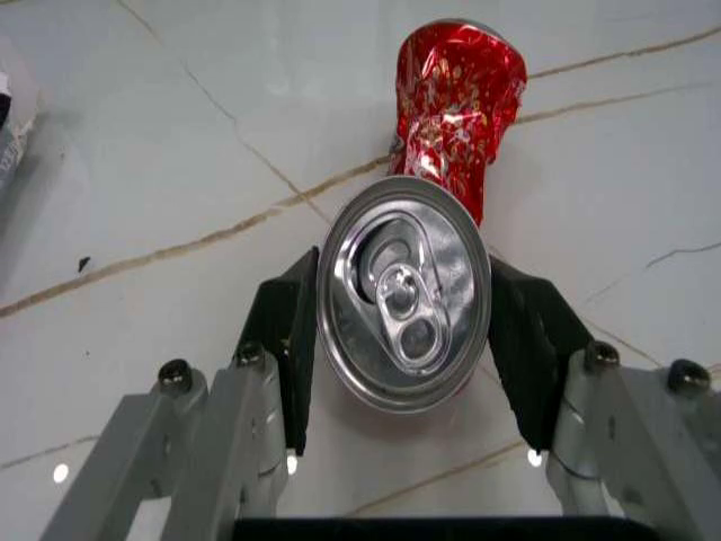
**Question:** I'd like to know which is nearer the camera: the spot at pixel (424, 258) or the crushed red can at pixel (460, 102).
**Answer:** the spot at pixel (424, 258)

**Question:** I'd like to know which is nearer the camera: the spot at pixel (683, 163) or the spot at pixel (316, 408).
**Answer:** the spot at pixel (316, 408)

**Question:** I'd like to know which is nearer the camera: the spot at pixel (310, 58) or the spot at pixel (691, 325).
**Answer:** the spot at pixel (691, 325)

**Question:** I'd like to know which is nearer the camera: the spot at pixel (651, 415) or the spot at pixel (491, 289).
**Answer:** the spot at pixel (651, 415)

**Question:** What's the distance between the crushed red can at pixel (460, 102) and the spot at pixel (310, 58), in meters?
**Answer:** about 0.137 m

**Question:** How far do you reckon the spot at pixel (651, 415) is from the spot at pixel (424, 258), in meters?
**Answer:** about 0.067 m

